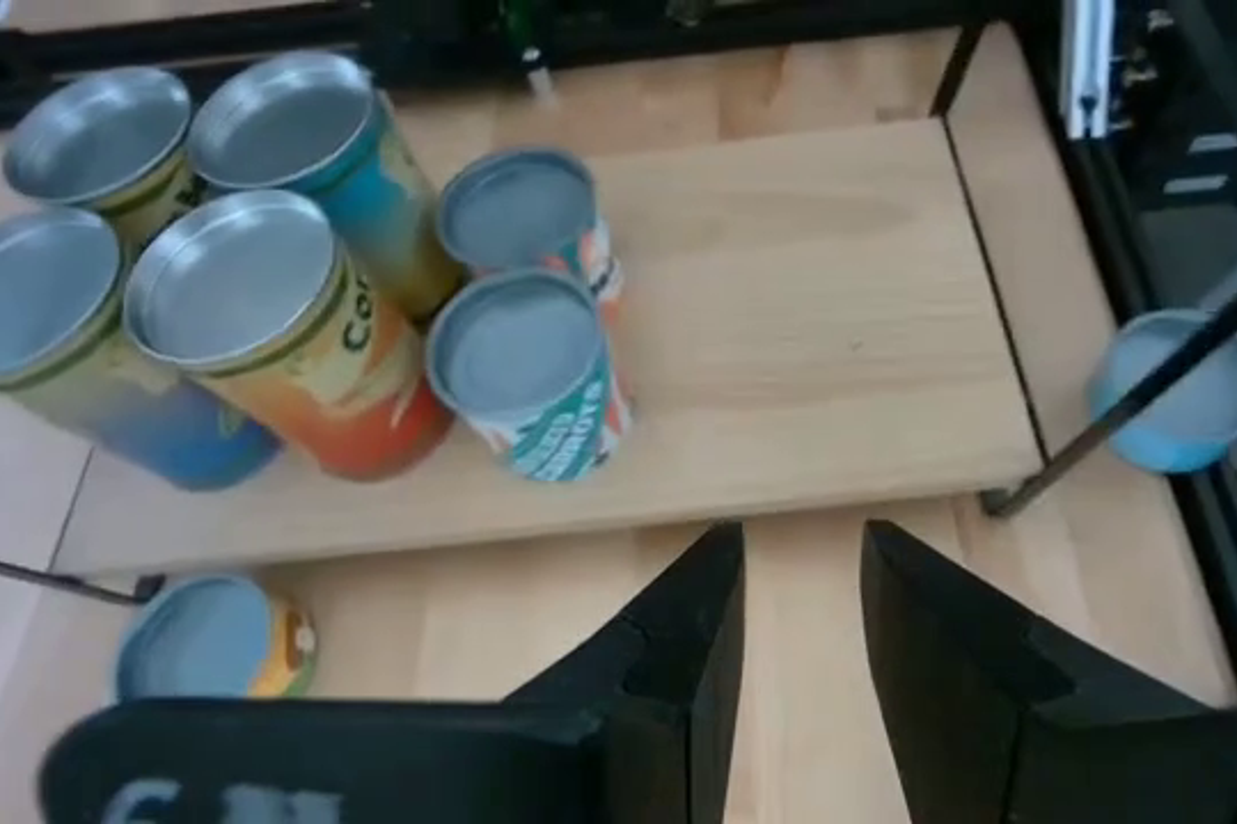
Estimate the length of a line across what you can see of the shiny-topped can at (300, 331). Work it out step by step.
Physical size ≈ 6.1 cm
Endpoints: (248, 411), (349, 258)
Size in pixels = √((349 − 248)² + (411 − 258)²) = 183 px
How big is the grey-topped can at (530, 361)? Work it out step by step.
Physical size ≈ 8.1 cm
Endpoints: (462, 290), (613, 447)
Size in pixels = √((613 − 462)² + (447 − 290)²) = 218 px
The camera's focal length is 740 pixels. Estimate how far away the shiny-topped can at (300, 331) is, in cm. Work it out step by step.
Distance = focal length × physical size ÷ size in pixels = 740 × 6.1 ÷ 183 = 24.7 cm
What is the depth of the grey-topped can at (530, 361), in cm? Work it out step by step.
Distance = focal length × physical size ÷ size in pixels = 740 × 8.1 ÷ 218 = 27.5 cm
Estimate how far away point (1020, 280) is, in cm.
38.2
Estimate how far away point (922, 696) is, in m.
0.080
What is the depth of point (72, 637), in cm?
33.5
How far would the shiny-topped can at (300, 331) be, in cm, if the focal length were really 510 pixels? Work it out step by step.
Distance = focal length × physical size ÷ size in pixels = 510 × 6.1 ÷ 183 = 17.0 cm
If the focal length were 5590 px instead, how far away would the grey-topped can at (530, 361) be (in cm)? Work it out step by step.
Distance = focal length × physical size ÷ size in pixels = 5590 × 8.1 ÷ 218 = 207.7 cm
